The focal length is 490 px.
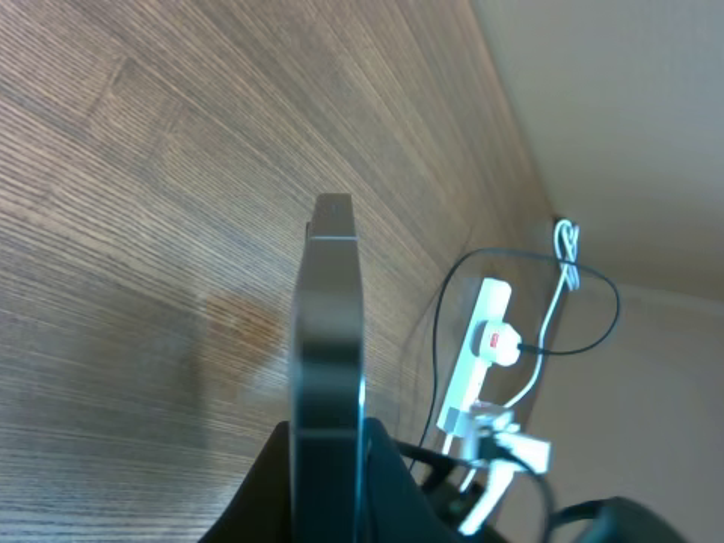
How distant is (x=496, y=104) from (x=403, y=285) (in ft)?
0.847

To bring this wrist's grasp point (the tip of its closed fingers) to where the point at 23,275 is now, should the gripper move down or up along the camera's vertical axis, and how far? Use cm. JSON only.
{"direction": "up", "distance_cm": 3.2}

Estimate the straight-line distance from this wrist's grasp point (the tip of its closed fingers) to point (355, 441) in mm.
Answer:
33

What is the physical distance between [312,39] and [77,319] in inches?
9.11

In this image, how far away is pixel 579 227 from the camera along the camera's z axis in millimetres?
858

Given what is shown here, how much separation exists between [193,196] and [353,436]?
0.242 m

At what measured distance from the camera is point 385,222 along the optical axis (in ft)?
1.447

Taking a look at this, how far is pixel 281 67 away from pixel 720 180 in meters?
0.572

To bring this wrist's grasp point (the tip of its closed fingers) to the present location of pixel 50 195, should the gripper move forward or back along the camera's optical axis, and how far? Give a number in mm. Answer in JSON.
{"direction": "forward", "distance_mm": 120}

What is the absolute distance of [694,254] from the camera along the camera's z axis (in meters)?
0.798

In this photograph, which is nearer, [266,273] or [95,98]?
[95,98]

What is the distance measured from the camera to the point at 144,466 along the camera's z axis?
281mm

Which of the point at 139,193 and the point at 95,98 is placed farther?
the point at 139,193

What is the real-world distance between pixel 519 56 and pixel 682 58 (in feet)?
0.491

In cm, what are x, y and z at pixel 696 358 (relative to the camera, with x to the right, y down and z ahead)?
(57.3, 14.9, 87.5)

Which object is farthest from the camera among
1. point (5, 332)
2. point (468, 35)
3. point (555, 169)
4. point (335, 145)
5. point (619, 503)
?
point (555, 169)

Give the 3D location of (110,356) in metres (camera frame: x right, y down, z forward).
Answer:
(-0.135, 0.046, 0.252)

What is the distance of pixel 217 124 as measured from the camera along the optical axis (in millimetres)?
281

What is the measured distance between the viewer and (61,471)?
9.49 inches

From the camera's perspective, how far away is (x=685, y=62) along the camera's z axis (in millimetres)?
479

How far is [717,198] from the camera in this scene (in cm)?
65.3

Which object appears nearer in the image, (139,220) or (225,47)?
(139,220)

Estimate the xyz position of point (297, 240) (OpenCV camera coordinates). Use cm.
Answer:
(-4.7, -2.2, 35.4)

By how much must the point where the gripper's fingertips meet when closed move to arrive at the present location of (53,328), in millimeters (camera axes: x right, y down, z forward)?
(-142, -6, 131)

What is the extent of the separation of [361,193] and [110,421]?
0.813ft

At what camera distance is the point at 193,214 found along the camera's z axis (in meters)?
0.279

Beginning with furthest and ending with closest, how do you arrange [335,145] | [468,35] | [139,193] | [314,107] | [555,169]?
1. [555,169]
2. [468,35]
3. [335,145]
4. [314,107]
5. [139,193]
